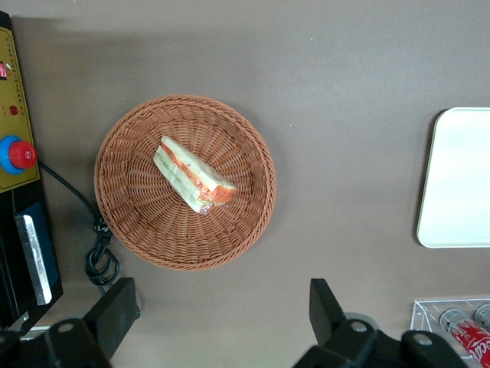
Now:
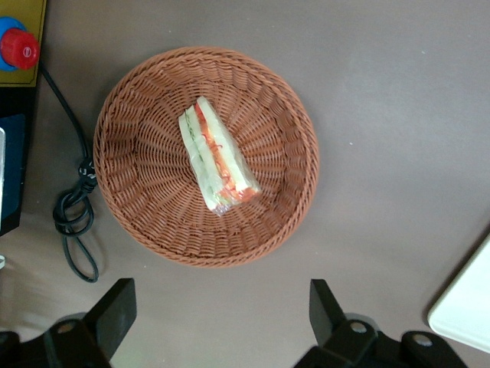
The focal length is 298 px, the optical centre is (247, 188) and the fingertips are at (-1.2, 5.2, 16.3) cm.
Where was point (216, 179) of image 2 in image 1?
[192, 188]
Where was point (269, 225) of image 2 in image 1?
[254, 212]
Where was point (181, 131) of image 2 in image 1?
[158, 167]
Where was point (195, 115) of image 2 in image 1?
[163, 151]
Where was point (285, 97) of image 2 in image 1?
[222, 112]
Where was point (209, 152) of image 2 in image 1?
[182, 172]
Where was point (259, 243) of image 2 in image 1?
[251, 229]
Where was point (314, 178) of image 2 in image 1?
[270, 161]
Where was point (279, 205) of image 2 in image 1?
[256, 193]
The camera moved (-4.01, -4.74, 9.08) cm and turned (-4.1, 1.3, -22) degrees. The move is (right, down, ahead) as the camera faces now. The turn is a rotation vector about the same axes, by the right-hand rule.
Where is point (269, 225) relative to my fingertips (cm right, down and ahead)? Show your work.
Match in image 1: (254, 212)
Lens distortion: small
Corrected for the turn = (254, 212) rotated by (4.1, -1.3, 22) degrees = (242, 191)
Shift in y = 191 - 225 = -34 px
Pixels from centre = 191 - 188 = 3 px
Depth = (focal length * move down - pixels from centre * move ahead) / shift = (298 * (-4.74) - 3 * 9.08) / (-34) = (-1412.52 - 27.24) / (-34) = -1439.76 / (-34) = 42.3 cm
Right of the camera: about 3.2 cm
Down from the camera: about 5.4 cm
Offset = (right, down, depth) - fingertips = (3.2, 5.4, 42.3) - (-1.2, 5.2, 16.3) = (4.4, 0.2, 26.0) cm
Is that point where the fingertips would close? no
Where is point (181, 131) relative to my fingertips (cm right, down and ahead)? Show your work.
Match in image 1: (158, 167)
Lens distortion: small
Corrected for the turn = (158, 167) rotated by (4.1, -1.3, 22) degrees = (168, 112)
Shift in y = 112 - 131 = -19 px
Pixels from centre = 112 - 188 = -76 px
Depth = (focal length * move down - pixels from centre * move ahead) / shift = (298 * (-4.74) - (-76) * 9.08) / (-19) = (-1412.52 - (-690.08)) / (-19) = -722.44 / (-19) = 38.0 cm
Right of the camera = (x - centre x) * depth / focal length = (181 - 247) * 38.0 / 298 = -8.4 cm
Down from the camera = (y - centre y) * depth / focal length = (131 - 188) * 38.0 / 298 = -7.3 cm
Offset = (right, down, depth) - fingertips = (-8.4, -7.3, 38.0) - (-1.2, 5.2, 16.3) = (-7.2, -12.5, 21.7) cm
Is that point where the fingertips would close? no
